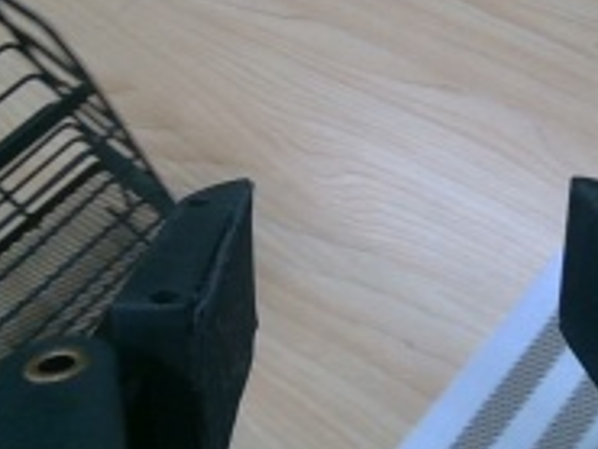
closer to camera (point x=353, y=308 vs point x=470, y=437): point x=470, y=437
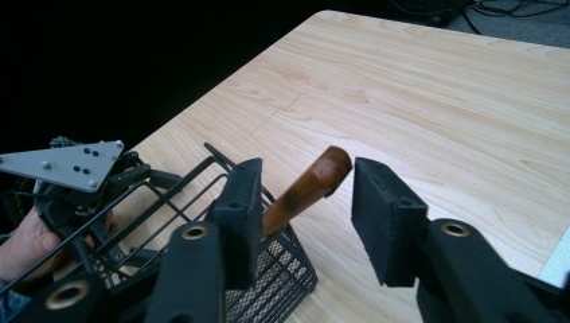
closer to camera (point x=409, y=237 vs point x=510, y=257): point x=409, y=237
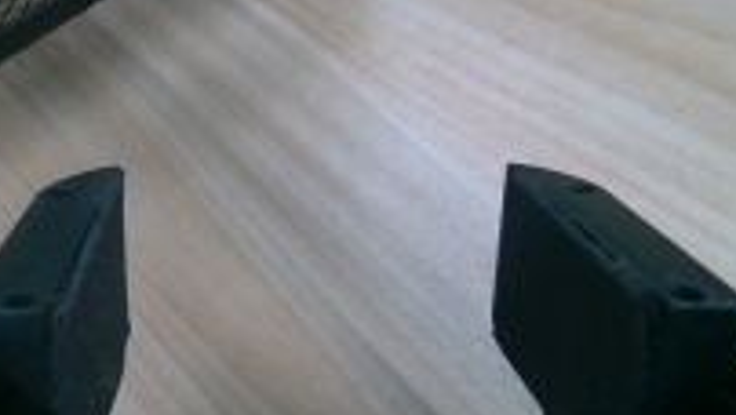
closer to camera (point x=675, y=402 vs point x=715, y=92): point x=675, y=402
